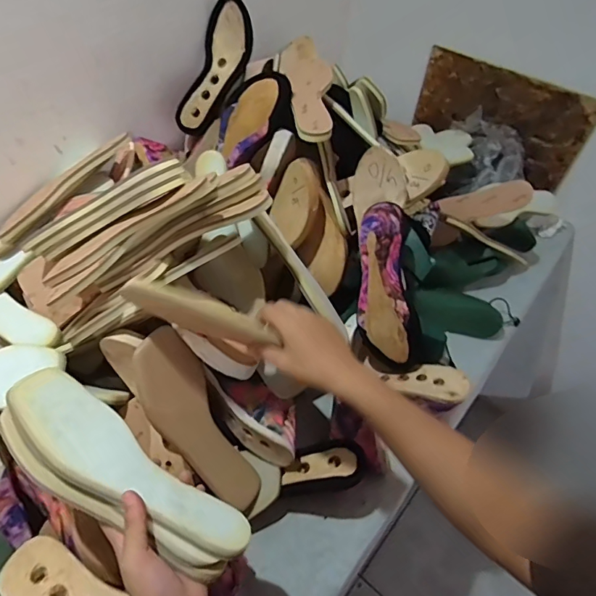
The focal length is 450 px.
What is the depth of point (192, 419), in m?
0.526
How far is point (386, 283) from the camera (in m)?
0.623
